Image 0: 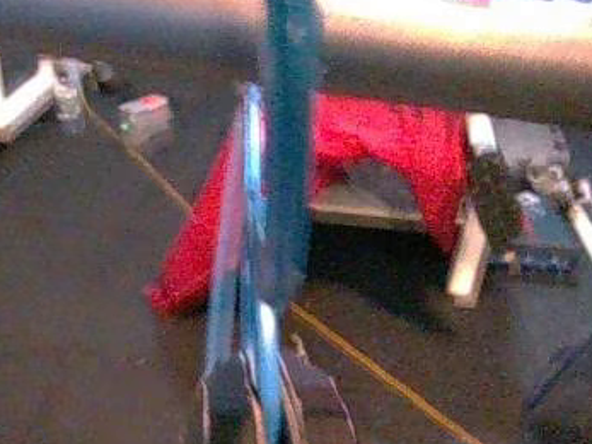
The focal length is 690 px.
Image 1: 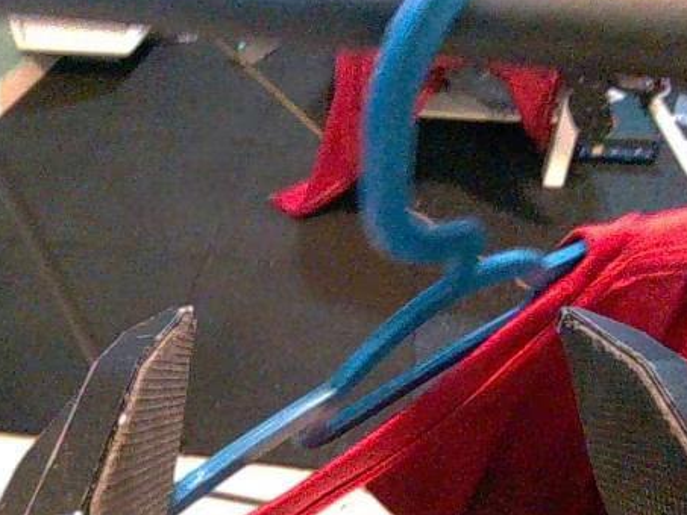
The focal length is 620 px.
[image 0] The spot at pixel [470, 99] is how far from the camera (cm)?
12.3 cm
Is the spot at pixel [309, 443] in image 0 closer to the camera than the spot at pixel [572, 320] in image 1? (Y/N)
Y
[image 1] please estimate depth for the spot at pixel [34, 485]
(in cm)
6.8 cm
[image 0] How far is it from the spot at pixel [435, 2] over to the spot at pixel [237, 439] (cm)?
8.0 cm
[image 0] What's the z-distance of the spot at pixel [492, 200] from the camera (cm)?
109.7 cm
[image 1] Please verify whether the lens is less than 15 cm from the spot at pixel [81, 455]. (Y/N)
Y
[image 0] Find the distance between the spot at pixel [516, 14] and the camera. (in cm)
12.0 cm
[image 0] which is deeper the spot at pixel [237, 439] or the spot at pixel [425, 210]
the spot at pixel [425, 210]
